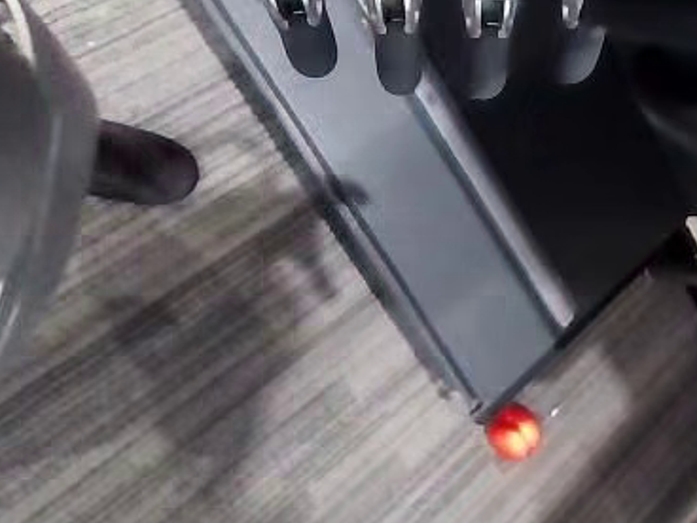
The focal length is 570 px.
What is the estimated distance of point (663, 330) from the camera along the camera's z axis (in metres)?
0.742

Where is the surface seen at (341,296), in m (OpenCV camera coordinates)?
(-0.004, 0.036, 0.636)

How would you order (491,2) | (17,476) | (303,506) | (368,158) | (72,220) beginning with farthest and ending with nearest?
(303,506), (17,476), (368,158), (72,220), (491,2)

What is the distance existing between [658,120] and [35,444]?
2.045ft

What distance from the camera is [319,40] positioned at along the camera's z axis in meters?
0.152

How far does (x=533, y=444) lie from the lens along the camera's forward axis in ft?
2.082

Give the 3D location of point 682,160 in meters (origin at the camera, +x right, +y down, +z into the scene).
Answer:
(0.042, -0.013, 0.066)

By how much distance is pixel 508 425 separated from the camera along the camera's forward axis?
63.7 cm

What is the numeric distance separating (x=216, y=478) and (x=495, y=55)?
0.558 meters

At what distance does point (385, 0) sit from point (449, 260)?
380mm

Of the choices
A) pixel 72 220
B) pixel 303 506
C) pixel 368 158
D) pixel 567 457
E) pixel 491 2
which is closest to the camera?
pixel 491 2

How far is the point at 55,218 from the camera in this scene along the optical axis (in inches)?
8.92

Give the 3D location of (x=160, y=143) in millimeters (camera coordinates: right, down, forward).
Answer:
(-169, -111, 573)

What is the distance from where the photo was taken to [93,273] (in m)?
0.583

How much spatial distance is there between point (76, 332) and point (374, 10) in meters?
0.514

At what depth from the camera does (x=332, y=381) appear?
63.8 cm

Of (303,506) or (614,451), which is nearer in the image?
(303,506)

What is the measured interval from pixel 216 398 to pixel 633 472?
538 mm

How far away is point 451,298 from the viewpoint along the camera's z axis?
1.668 feet

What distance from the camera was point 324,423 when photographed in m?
0.638

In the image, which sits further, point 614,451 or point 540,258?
point 614,451

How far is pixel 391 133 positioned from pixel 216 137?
7.76 inches

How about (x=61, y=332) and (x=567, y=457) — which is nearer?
(x=61, y=332)
